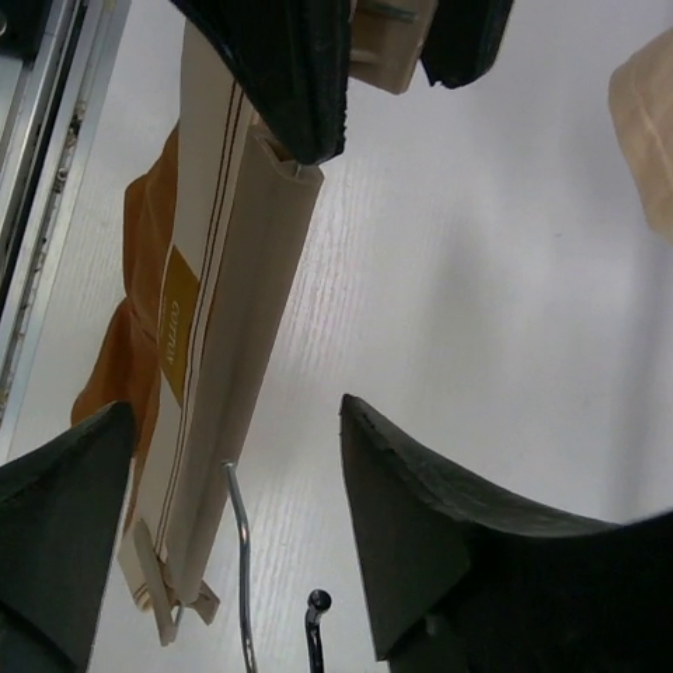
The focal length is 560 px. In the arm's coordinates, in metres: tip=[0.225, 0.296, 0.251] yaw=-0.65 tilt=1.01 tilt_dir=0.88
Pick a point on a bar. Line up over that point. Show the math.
Bar: at (226, 310)
Spot straight below the gripper: (233, 413)
Offset right in the picture ≈ -0.003 m
Offset up in the picture ≈ 0.027 m
Picture right, in the arm's axes = (cos(yaw), sin(yaw)) = (cos(-0.65), sin(-0.65)) = (0.796, -0.605)
Picture up, in the arm's axes = (-sin(yaw), cos(yaw)) = (0.605, 0.796)
Move = offset right · picture right + offset up · picture up = -0.003 · (0.796, -0.605) + 0.027 · (0.605, 0.796) = (0.014, 0.023) m
Goal = tip + move = (0.225, 0.296) + (0.014, 0.023) = (0.239, 0.319) m
Distance to move = √(0.014² + 0.023²) = 0.027 m
Lined up to begin with (within 0.02 m)? 0.027 ≥ 0.02, so no
